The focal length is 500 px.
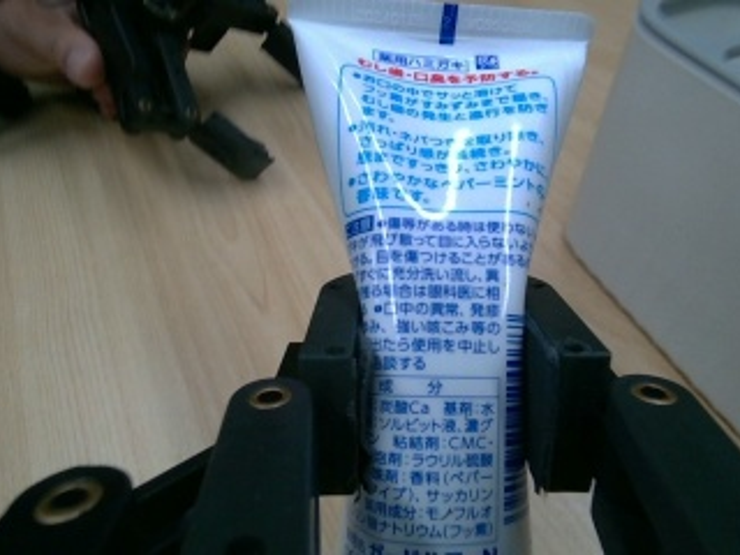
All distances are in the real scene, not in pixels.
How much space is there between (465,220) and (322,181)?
0.214m

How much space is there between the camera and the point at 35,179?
29.6cm

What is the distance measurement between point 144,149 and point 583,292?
263 millimetres

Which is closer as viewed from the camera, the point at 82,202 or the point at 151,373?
the point at 151,373

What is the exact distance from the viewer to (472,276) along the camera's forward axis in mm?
80

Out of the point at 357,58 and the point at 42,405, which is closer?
the point at 357,58

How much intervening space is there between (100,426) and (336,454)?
0.169 m

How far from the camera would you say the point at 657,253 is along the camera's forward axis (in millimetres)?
184

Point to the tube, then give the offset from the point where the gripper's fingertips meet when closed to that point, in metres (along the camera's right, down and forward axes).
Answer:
(435, 232), offset (-0.003, -0.014, -0.031)

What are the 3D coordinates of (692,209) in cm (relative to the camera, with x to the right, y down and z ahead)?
(10.8, -2.3, 16.2)

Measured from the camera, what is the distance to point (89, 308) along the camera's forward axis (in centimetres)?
23.9

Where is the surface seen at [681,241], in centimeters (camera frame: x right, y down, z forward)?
(11.0, -1.3, 17.2)

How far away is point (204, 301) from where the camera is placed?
0.239m

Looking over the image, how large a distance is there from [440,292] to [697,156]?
12.5 centimetres

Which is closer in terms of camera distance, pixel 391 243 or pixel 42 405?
pixel 391 243

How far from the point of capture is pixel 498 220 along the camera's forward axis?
0.081 m

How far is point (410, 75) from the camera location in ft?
0.282

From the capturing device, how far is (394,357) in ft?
0.265
